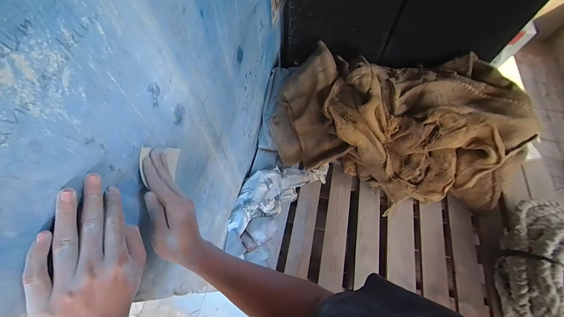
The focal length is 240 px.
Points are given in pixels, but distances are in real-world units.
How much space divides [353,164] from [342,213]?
0.205 meters

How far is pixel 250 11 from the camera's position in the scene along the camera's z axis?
0.648 m

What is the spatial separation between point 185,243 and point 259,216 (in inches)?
21.88

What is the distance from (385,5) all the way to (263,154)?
718mm

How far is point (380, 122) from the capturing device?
81.4cm

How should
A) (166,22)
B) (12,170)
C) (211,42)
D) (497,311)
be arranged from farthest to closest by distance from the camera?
(497,311), (211,42), (166,22), (12,170)

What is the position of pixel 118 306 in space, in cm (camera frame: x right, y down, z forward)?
(-18.5, 16.8, 27.0)

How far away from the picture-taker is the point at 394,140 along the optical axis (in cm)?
85.2

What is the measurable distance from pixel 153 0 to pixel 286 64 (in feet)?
3.031

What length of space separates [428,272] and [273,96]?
88.4cm

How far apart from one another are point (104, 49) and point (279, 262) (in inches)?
30.92

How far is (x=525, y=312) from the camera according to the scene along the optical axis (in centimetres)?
64.5

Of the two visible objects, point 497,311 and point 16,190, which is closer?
point 16,190

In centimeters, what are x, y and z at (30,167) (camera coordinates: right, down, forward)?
(-21.9, 0.8, 20.8)

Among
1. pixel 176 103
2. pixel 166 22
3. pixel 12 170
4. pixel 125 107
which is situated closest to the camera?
pixel 12 170

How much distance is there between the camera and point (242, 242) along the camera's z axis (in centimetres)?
83.4

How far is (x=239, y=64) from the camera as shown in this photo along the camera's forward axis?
650 millimetres

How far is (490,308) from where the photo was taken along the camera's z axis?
0.788 m

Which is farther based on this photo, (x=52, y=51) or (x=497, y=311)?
(x=497, y=311)

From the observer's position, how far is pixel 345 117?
0.835m

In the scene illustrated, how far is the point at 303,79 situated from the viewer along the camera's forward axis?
36.32 inches

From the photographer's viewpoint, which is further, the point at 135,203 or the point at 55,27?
the point at 135,203

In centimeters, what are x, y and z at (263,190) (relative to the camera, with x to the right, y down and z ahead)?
(-6.9, 12.4, 91.0)
